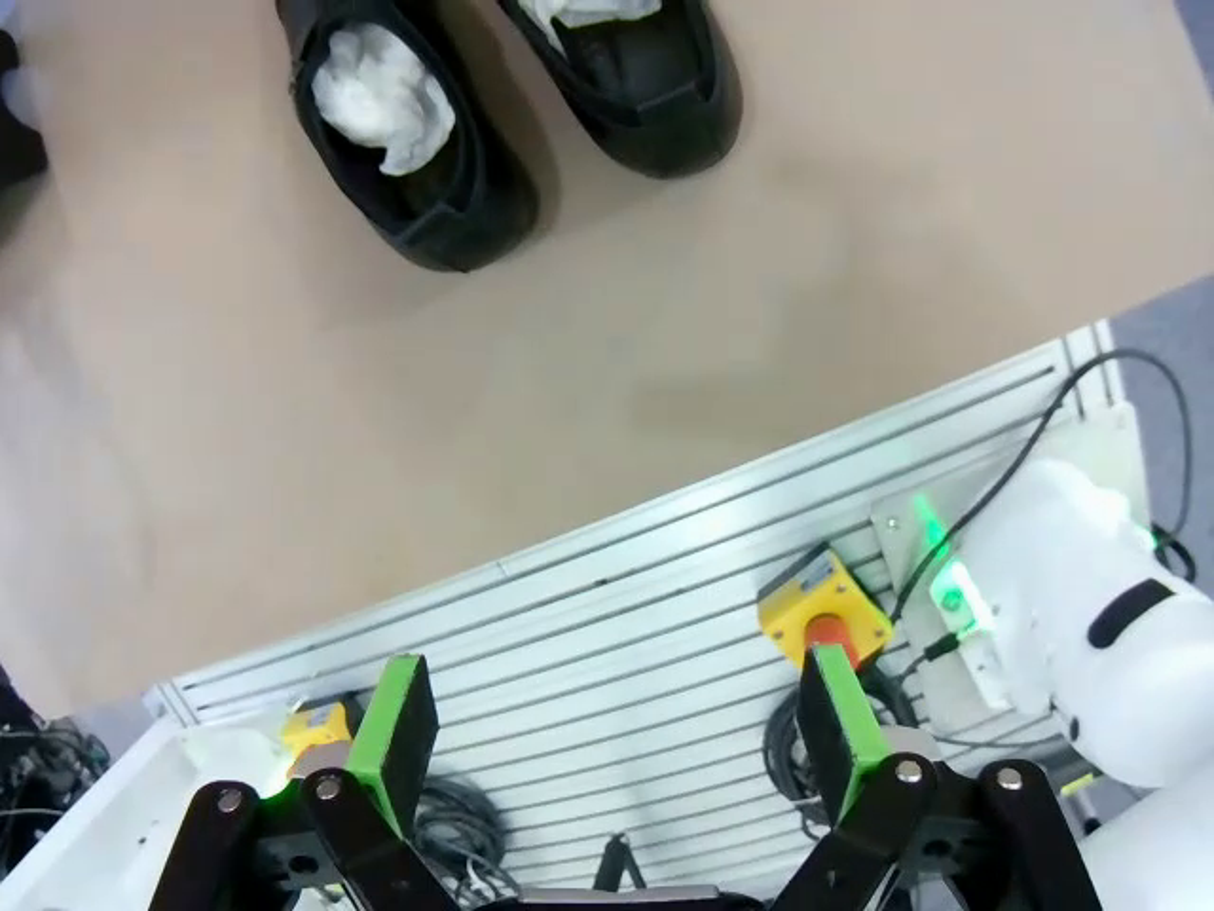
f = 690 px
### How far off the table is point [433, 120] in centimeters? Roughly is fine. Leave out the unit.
5

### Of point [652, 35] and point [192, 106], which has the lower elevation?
point [192, 106]

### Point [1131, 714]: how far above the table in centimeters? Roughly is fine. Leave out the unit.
12

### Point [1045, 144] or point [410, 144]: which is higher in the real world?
point [410, 144]

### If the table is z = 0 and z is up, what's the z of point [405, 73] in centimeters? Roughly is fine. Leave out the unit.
6

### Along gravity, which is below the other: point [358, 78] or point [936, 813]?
point [358, 78]

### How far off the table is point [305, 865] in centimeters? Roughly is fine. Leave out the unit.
30

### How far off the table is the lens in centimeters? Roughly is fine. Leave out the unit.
35

